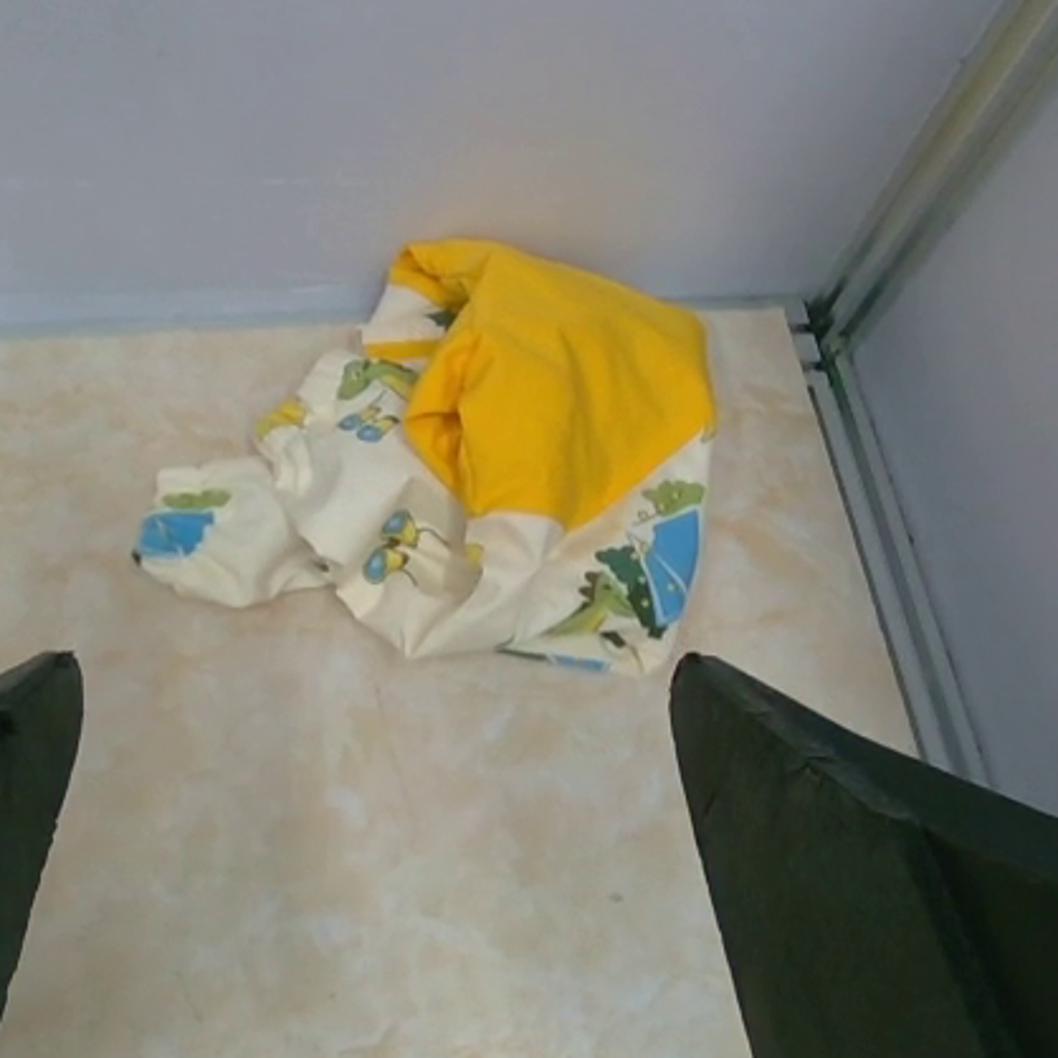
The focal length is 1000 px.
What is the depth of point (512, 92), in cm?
50.4
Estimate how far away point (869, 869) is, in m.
0.089
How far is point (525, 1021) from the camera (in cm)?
44.5
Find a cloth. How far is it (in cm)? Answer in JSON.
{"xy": [489, 472], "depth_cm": 46.1}
